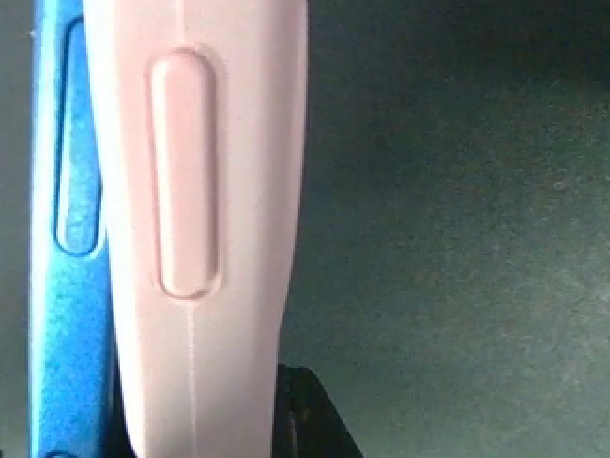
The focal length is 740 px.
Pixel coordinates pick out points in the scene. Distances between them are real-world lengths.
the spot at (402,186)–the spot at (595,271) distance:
0.038 metres
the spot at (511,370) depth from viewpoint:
0.156 metres
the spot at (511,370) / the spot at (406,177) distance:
0.044 metres
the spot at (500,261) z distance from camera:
0.146 metres
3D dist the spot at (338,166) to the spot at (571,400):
0.064 metres
